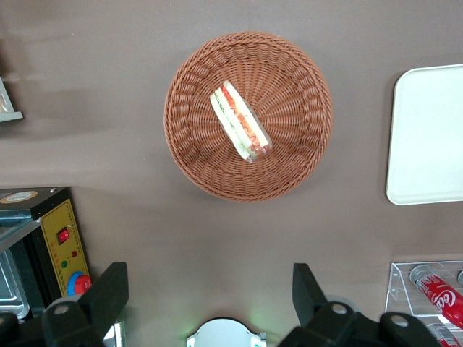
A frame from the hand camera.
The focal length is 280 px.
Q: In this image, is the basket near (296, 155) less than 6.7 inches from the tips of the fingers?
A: No.
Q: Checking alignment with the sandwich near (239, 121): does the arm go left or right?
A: Right.
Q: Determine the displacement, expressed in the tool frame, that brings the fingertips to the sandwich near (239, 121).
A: 0.9 inches right; 3.6 inches up; 12.0 inches forward.
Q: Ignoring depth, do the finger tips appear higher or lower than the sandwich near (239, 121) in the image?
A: Lower.
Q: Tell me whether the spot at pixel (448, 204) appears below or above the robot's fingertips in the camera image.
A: Above.
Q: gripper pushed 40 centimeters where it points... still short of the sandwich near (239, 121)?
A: No.
